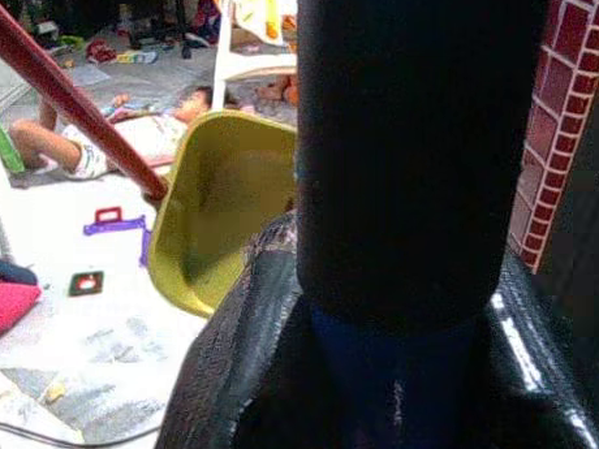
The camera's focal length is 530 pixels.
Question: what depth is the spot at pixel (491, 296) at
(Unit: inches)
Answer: 2.4 inches

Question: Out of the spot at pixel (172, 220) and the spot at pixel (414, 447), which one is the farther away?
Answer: the spot at pixel (172, 220)

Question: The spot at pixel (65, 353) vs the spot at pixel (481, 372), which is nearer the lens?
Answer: the spot at pixel (481, 372)

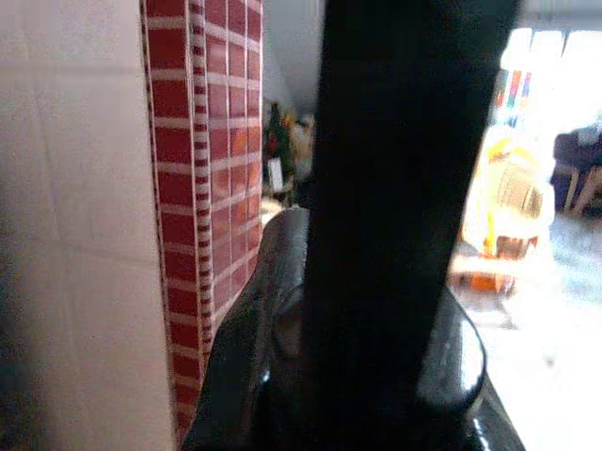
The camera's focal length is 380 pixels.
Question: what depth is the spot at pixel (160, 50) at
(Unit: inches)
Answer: 16.1 inches

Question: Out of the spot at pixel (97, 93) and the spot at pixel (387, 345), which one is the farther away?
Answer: the spot at pixel (97, 93)

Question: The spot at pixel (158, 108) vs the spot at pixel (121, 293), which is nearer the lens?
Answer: the spot at pixel (158, 108)

